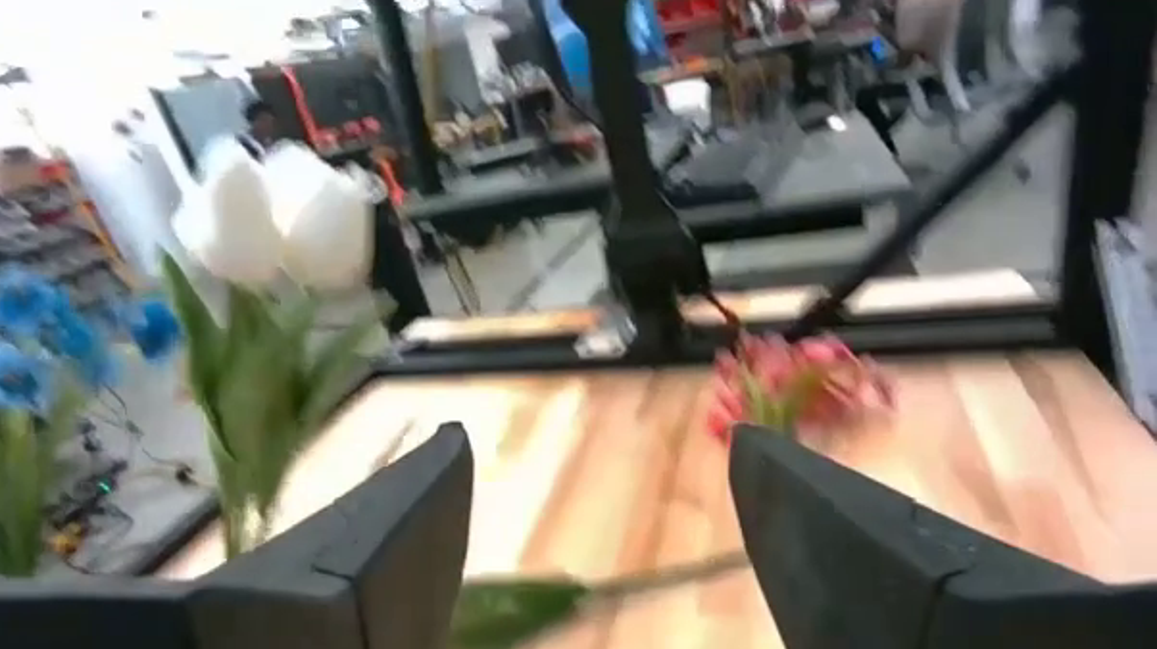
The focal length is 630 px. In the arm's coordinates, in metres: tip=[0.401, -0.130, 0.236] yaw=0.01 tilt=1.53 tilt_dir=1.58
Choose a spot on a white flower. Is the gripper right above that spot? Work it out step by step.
White flower: at (227, 233)
Going straight down, the gripper lands: below the image
Error right in the image ≈ -0.109 m
Error up in the image ≈ 0.104 m
Image right, in the arm's axes = (cos(yaw), sin(yaw)) = (cos(0.01), sin(0.01)) = (1.000, 0.010)
Image up, in the arm's axes = (-sin(yaw), cos(yaw)) = (-0.010, 1.000)
Move = error right × image right + error up × image up = -0.109 × (1.000, 0.010) + 0.104 × (-0.010, 1.000) = (-0.110, 0.103) m
New position = tip + move = (0.401, -0.130) + (-0.110, 0.103) = (0.291, -0.027) m
Distance to move = √((-0.110)² + 0.103²) = 0.151 m
Lined up (within 0.02 m)? 0.151 ≥ 0.02, so no
